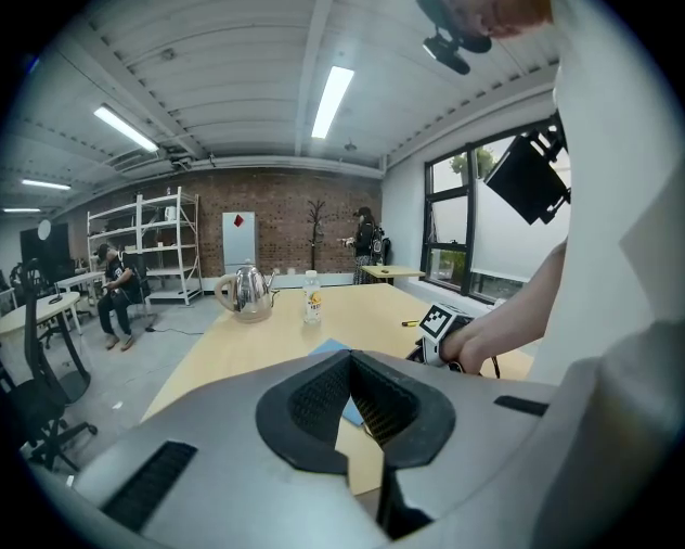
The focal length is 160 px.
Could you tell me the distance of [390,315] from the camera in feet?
2.254

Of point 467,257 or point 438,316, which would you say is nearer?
point 438,316

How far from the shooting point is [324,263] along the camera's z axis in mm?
3390

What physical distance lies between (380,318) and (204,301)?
3181 mm

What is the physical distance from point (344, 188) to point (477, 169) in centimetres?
244.0

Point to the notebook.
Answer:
(326, 347)

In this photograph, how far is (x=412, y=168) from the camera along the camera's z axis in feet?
7.999

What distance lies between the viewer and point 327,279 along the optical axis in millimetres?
3447

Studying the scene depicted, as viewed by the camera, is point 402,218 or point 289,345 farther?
point 402,218

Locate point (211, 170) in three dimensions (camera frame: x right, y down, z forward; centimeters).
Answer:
(-255.0, -200.6, 237.8)

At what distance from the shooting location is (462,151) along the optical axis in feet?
5.593

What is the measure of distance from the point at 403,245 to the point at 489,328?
294.7 centimetres

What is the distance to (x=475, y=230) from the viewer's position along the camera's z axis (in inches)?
71.23

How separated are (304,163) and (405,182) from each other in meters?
1.894

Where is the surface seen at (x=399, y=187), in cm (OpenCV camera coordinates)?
(109.5, -169.4, 284.5)

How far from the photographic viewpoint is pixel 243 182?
2.633m

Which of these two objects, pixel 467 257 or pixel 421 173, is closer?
pixel 467 257

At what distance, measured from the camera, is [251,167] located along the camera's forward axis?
2.614m
